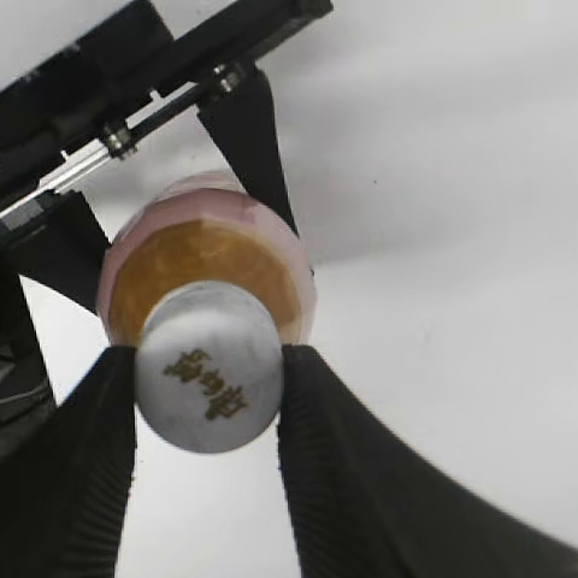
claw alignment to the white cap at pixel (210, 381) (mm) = left 0 / up 13
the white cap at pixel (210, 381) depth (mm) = 102
